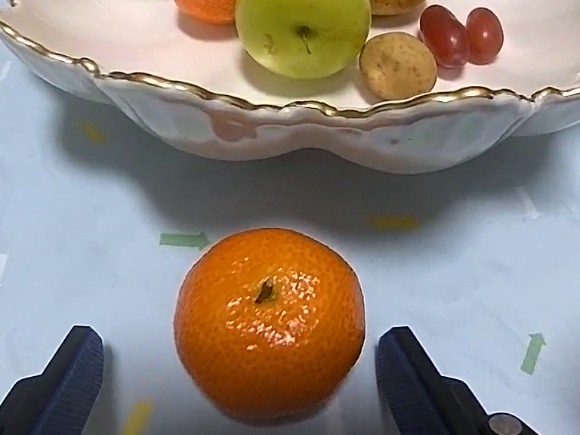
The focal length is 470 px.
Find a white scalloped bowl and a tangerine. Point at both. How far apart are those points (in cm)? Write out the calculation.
White scalloped bowl: at (91, 17), depth ≈ 17.7 cm
Tangerine: at (267, 317), depth ≈ 9.7 cm
Gap in the image plane ≈ 12.5 cm
Depth gap = 17.7 − 9.7 = 8.0 cm
Straight-line distance = √(gap in the image plane² + depth gap²) = √(12.5² + 8.0²) = 14.8 cm
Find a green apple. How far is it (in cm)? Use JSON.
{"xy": [301, 7], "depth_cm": 13.9}
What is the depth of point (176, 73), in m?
0.174
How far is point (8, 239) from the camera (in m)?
0.152
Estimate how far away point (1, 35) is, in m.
0.110
